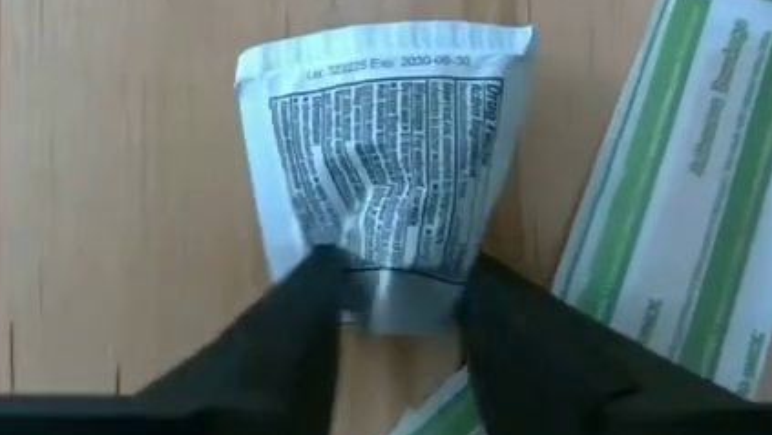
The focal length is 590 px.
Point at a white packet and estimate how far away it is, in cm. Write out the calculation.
Position in the image: (386, 158)
Edge pixels: (371, 331), (387, 24)
Size in pixels = √((387 − 371)² + (331 − 24)²) = 307 px
Actual size ≈ 4.4 cm
Depth = focal length × actual size ÷ size in pixels = 590 × 4.4 ÷ 307 = 8.5 cm
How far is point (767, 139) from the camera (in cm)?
9.2
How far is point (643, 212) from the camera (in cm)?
9.4
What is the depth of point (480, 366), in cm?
9.1
